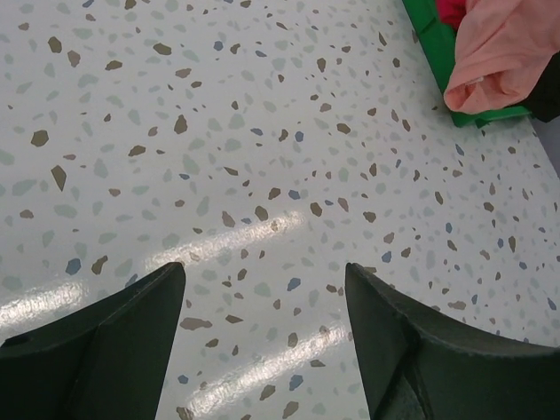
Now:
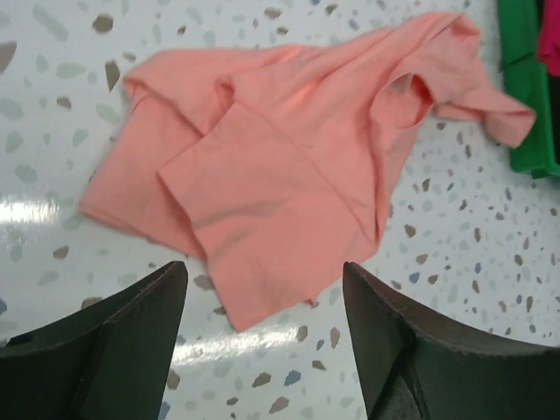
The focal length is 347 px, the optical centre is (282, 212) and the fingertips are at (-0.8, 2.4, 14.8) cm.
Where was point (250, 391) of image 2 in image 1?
[259, 404]
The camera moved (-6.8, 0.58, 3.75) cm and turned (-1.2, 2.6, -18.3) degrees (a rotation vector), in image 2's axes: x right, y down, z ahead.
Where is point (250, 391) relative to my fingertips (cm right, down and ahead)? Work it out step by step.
In image 1: (259, 404)
Lens distortion: small
Without the rotation = (259, 404) rotated by (1.2, -2.6, 18.3) degrees = (186, 377)
Disparity in x = 186 - 250 = -64 px
Pixels from centre = 186 - 282 = -96 px
Depth = (focal length × move right - pixels from centre × move ahead) / disparity = (347 × (-6.8) - (-96) × 3.75) / (-64) = (-2359.6 - (-360)) / (-64) = -1999.6 / (-64) = 31.2 cm
Right of the camera = (x - centre x) × depth / focal length = (250 - 282) × 31.2 / 347 = -2.9 cm
Down from the camera = (y - centre y) × depth / focal length = (391 - 212) × 31.2 / 347 = 16.1 cm
Offset = (right, down, depth) - fingertips = (-2.9, 16.1, 31.2) - (-0.8, 2.4, 14.8) = (-2.1, 13.7, 16.4) cm
Is that point where the fingertips would close? no
